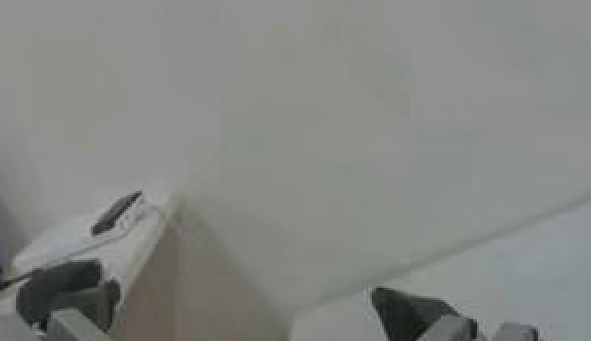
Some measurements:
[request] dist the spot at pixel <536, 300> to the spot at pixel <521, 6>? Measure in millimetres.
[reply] Approximately 289 mm
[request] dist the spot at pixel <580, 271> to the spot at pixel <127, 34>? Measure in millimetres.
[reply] Approximately 524 mm
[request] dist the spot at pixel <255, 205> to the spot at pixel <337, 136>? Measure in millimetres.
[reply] Approximately 130 mm
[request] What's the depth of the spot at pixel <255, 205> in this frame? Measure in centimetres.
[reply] Approximately 78 cm
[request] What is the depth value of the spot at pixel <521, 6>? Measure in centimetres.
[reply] Approximately 68 cm
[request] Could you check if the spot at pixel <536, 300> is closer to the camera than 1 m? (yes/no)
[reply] Yes
